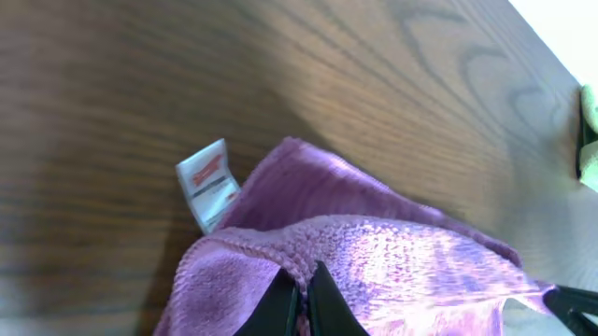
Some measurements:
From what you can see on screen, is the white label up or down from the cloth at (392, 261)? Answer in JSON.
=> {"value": "up"}
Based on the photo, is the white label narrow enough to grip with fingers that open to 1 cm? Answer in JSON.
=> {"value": false}
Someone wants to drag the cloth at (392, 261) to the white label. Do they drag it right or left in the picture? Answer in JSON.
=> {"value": "left"}
